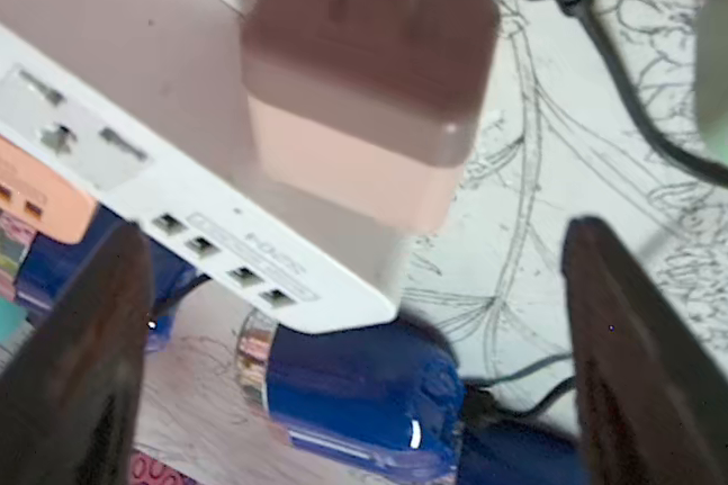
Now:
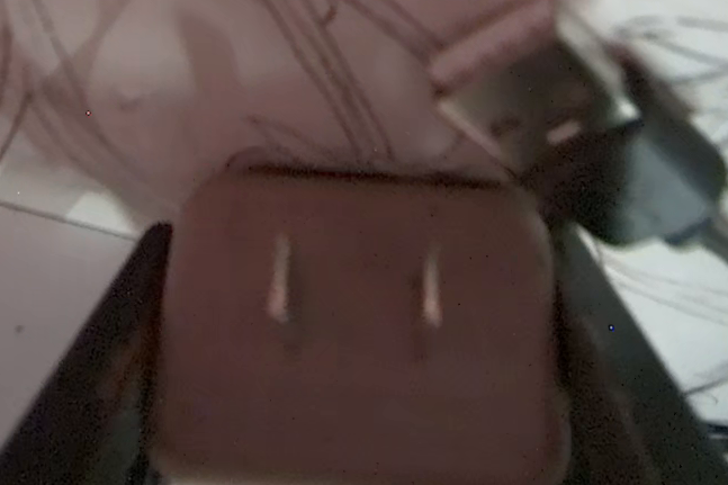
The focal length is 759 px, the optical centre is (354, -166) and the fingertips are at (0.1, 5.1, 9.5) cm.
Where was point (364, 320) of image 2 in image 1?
[380, 13]
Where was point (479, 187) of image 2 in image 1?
out of view
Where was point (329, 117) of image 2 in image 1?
out of view
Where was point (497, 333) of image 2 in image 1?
[451, 41]
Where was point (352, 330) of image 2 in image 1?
[371, 17]
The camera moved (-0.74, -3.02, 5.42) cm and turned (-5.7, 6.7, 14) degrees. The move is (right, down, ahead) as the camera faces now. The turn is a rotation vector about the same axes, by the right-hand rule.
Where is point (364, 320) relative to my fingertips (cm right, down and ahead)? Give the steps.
Same point in image 1: (380, 13)
Lens distortion: small
Without the rotation = (380, 13) rotated by (5.7, -6.7, -14) degrees = (325, -65)
Parallax in y = -65 − 320 = -385 px
Pixels from centre = -65 − (-166) = 101 px
Depth = (focal length × move down − pixels from centre × move ahead) / parallax = (759 × (-3.02) − 101 × 5.42) / (-385) = (-2292.18 − 547.42) / (-385) = -2839.6 / (-385) = 7.4 cm
Right of the camera ≈ 0.1 cm
Down from the camera ≈ 4.4 cm
Offset = (right, down, depth) − fingertips = (0.1, 4.4, 7.4) − (0.1, 5.1, 9.5) = (0.0, -0.7, -2.1) cm
Between the fingers? maybe
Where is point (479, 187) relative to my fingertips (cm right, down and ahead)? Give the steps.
Same point in image 1: out of view, so can't triangulate
Estimated depth ≈ 8.6 cm
Right of the camera ≈ 1.4 cm
Down from the camera ≈ 3.7 cm
Offset = (right, down, depth) − fingertips = (1.4, 3.7, 8.6) − (0.1, 5.1, 9.5) = (1.3, -1.4, -0.9) cm
Between the fingers? maybe
